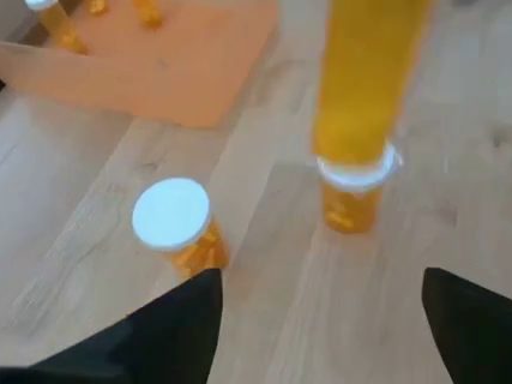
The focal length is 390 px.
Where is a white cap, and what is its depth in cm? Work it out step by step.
Pixel: (170, 214)
Edge pixels: (133, 214), (209, 214)
Size in pixels = 209 - 133 = 76 px
True size ~ 4.4 cm
Depth = focal length * true size / size in pixels = 390 * 4.4 / 76 = 22.6 cm
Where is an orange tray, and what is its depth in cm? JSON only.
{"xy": [164, 72], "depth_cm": 28.2}
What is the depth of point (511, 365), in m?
0.07
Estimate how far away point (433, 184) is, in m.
0.29
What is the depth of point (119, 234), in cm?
29.0
